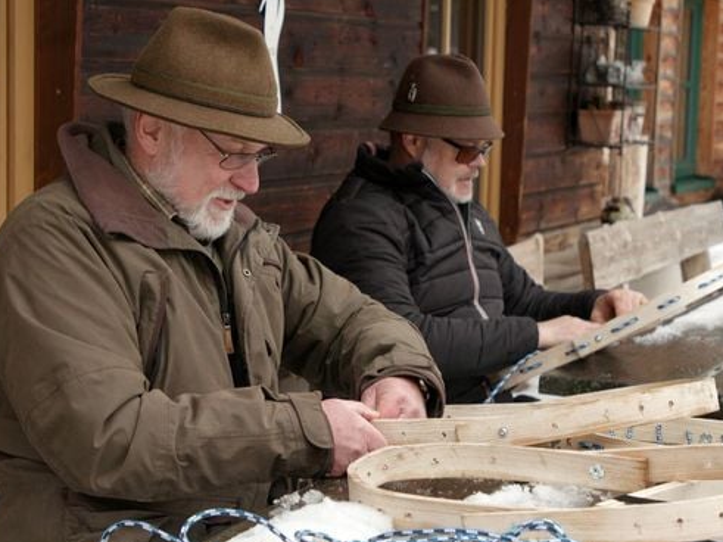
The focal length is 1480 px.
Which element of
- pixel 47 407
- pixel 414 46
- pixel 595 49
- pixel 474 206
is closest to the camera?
pixel 47 407

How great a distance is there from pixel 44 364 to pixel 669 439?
1117 mm

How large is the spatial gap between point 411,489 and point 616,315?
5.80 ft

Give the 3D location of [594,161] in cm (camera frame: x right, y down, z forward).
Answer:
(116, -55, 735)

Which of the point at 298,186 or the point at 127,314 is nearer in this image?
the point at 127,314

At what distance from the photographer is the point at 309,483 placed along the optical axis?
251cm

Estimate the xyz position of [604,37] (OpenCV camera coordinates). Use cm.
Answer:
(119, -114, 719)

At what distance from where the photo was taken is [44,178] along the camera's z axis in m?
3.58

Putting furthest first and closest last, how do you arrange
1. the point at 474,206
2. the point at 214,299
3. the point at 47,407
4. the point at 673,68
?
the point at 673,68
the point at 474,206
the point at 214,299
the point at 47,407

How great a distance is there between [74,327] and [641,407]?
3.14ft

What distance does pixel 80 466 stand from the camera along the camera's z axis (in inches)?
90.3

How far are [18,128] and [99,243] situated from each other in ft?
3.68

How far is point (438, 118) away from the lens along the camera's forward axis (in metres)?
3.95

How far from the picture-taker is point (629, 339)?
12.5 ft

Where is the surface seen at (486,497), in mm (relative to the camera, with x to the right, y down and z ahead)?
(200, 362, 2359)

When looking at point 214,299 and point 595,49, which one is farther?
point 595,49

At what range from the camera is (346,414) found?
2446 millimetres

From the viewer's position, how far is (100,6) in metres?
3.73

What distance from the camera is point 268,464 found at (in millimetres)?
2372

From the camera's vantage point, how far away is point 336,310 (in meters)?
3.14

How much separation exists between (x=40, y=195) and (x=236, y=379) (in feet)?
1.67

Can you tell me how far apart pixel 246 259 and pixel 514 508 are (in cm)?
90

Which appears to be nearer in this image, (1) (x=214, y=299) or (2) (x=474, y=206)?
(1) (x=214, y=299)
